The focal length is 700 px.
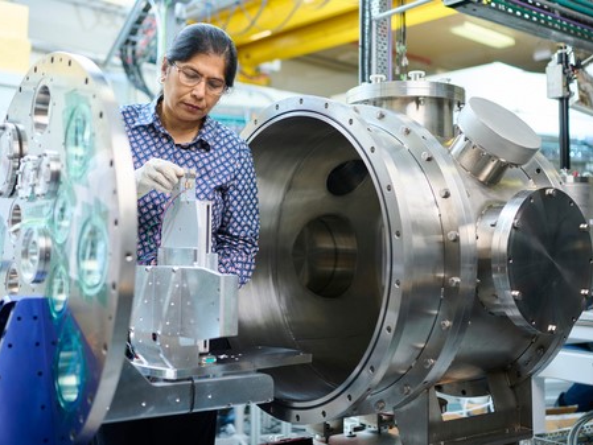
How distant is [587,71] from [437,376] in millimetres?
1513

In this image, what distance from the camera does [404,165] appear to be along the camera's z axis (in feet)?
4.10

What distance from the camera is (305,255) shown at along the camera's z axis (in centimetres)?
195

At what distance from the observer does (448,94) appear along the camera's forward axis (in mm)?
1512

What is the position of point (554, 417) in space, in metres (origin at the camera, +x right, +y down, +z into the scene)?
(0.87, 0.66, 2.41)

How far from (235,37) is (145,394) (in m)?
4.01

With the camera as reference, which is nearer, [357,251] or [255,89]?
[357,251]

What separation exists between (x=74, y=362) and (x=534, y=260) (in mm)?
823

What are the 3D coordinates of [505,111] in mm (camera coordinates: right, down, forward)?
(420, -223, 1425)

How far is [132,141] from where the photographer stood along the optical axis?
4.09ft

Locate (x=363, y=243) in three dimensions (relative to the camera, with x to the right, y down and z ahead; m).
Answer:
(0.20, 0.06, 2.12)

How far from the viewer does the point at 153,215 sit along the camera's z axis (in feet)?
4.03

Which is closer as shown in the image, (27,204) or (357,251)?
(27,204)

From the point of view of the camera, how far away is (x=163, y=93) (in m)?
1.28

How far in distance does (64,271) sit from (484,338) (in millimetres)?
783

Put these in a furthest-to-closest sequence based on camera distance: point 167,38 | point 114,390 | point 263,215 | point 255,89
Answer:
point 255,89 → point 167,38 → point 263,215 → point 114,390

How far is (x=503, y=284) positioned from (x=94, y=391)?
0.74 m

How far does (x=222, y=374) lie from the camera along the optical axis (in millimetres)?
937

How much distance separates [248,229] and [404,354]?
38cm

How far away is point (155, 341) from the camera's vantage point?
972mm

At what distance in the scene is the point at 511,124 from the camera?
1387mm

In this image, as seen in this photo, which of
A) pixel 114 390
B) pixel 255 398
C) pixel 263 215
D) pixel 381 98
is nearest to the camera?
pixel 114 390
